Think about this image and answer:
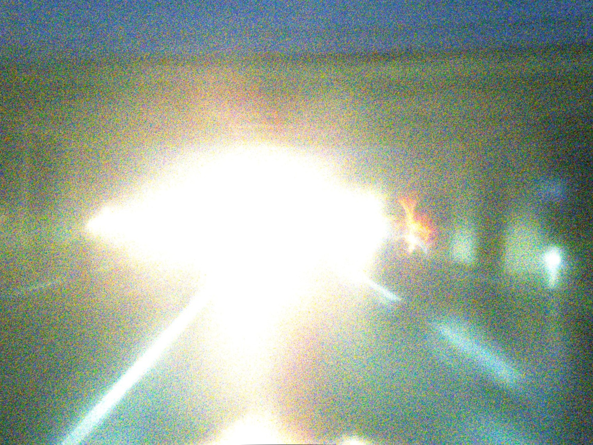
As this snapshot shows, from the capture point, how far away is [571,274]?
15.4m

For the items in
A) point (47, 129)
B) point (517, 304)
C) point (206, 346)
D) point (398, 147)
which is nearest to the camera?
point (206, 346)

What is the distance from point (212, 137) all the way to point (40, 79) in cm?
947

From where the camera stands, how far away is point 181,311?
369 inches

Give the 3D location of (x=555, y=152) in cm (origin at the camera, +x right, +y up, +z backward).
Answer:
(689, 177, -1605)

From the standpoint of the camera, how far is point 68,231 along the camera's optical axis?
108 ft

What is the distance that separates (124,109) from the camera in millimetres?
22947

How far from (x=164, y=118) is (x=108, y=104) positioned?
2715 millimetres

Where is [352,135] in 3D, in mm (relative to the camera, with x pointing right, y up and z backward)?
(2406, 3539, -25668)

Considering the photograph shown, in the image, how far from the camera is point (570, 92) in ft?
51.6

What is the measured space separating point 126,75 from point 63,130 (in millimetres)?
9713

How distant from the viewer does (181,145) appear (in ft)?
109

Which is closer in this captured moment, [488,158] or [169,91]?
[488,158]

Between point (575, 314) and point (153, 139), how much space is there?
22136 millimetres

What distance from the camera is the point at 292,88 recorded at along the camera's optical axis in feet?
68.6

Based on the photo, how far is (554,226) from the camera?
1605 cm

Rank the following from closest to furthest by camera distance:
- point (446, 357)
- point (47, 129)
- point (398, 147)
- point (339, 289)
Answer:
point (446, 357)
point (47, 129)
point (398, 147)
point (339, 289)

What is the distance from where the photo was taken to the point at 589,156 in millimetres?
15745

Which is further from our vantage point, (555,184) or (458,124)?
(458,124)

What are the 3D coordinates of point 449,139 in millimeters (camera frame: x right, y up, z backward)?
(6887, 3564, -27149)

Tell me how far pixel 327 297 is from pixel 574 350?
37.4 metres

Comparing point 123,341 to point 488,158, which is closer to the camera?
point 123,341

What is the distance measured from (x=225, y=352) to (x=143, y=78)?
52.9 feet
